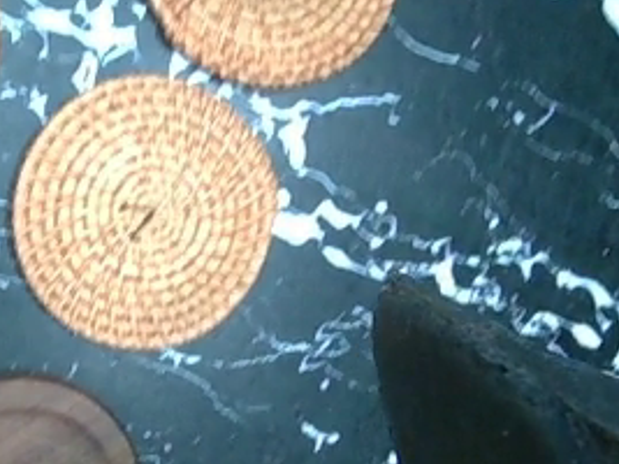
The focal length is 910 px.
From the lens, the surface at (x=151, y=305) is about 32.5 cm away.
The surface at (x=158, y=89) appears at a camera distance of 32.2 cm.
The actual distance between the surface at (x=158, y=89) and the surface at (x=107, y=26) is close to 2.9 cm.
